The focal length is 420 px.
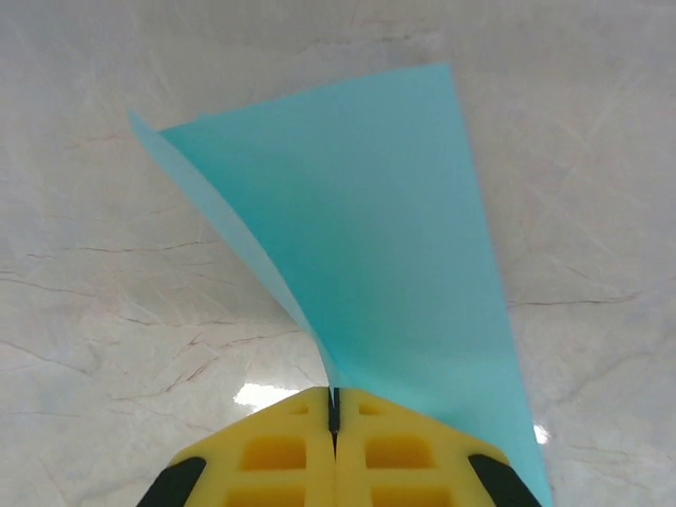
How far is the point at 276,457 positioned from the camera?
0.070m

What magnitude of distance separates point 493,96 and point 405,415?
91 mm

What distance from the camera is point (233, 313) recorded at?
131 mm

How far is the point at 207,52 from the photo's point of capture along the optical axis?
0.391 feet

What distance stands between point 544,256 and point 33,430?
178 millimetres

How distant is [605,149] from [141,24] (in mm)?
139

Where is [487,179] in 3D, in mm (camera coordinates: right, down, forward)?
(45, -22, 120)

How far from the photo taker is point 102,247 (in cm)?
13.0

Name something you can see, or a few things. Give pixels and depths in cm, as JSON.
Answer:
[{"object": "plane", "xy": [401, 264], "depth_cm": 12.5}, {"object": "table", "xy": [95, 317], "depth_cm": 13.4}]

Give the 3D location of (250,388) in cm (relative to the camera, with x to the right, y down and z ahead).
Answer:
(-2.6, 4.3, 13.5)

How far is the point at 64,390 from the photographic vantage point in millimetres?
139

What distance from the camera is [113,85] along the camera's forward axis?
0.122m

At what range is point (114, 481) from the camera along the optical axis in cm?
14.3

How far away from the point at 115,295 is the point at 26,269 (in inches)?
1.20

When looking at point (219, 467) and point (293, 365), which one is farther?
point (293, 365)

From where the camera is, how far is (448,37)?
11.5 cm
